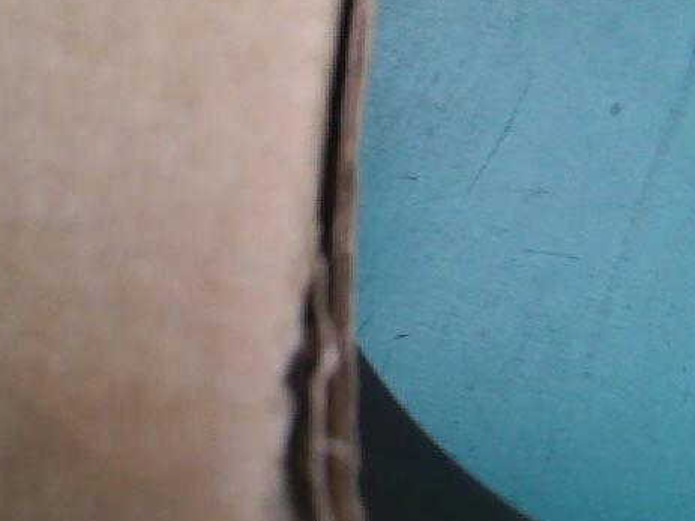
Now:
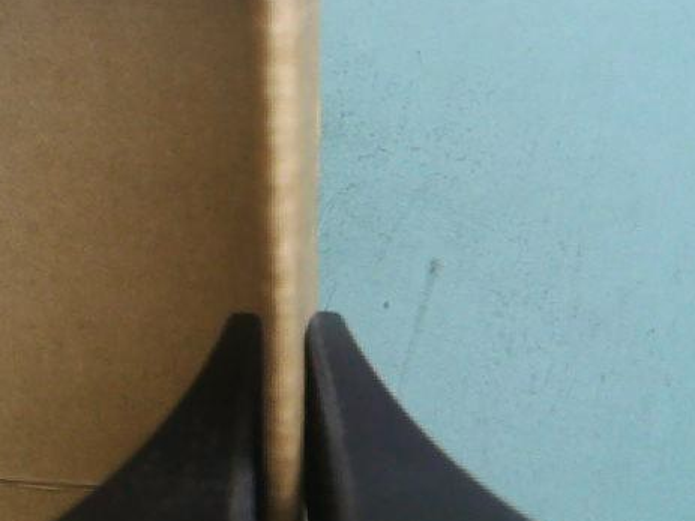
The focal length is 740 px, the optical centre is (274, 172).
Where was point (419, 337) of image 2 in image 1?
[667, 160]
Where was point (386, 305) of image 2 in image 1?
[616, 109]
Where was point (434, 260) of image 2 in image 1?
out of view
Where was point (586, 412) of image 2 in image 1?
out of view
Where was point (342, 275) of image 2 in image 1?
[545, 59]
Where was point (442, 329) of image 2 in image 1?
out of view
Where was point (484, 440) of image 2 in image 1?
out of view
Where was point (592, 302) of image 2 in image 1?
out of view
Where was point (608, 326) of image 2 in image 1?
out of view
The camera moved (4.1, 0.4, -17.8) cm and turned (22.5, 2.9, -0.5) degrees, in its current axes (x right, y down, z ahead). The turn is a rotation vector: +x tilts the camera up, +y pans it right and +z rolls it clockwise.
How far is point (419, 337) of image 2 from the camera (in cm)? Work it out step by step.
In image 1: (667, 160)
Lens distortion: small
Without the rotation = (667, 160) rotated by (-22.5, -2.9, 0.5) degrees = (646, 464)
Disparity in x = 646 - 419 = 227 px
Pixels from centre = 646 - 274 = 372 px
Depth = (focal length * move right - pixels from centre * move ahead) / disparity = (740 * 4.1 - 372 * (-17.8)) / 227 = (3034 - (-6621.6)) / 227 = 9655.6 / 227 = 42.5 cm
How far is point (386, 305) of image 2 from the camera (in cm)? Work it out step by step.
In image 1: (616, 109)
Lens distortion: small
Without the rotation = (616, 109) rotated by (-22.5, -2.9, 0.5) degrees = (585, 408)
Disparity in x = 585 - 386 = 199 px
Pixels from centre = 585 - 274 = 311 px
Depth = (focal length * move right - pixels from centre * move ahead) / disparity = (740 * 4.1 - 311 * (-17.8)) / 199 = (3034 - (-5535.8)) / 199 = 8569.8 / 199 = 43.1 cm
